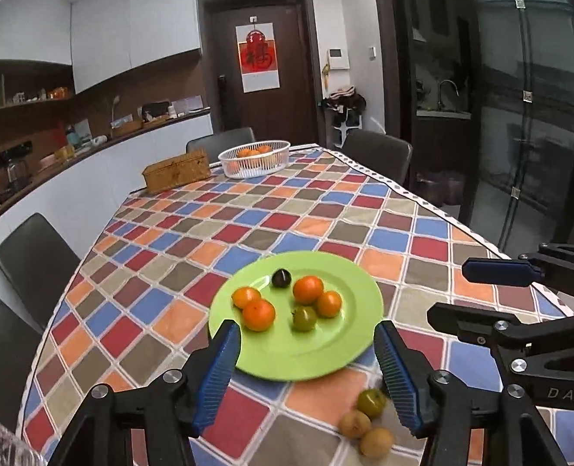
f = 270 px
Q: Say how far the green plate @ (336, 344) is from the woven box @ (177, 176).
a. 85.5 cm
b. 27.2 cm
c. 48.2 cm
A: a. 85.5 cm
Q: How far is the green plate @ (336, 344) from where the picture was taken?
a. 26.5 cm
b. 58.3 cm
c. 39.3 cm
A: a. 26.5 cm
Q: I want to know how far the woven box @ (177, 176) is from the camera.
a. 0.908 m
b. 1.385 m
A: a. 0.908 m
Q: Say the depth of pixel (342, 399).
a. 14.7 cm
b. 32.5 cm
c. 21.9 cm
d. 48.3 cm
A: c. 21.9 cm
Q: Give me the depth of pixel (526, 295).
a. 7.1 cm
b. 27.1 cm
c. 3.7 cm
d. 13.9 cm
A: b. 27.1 cm
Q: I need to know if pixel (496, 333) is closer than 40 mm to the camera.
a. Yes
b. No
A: b. No
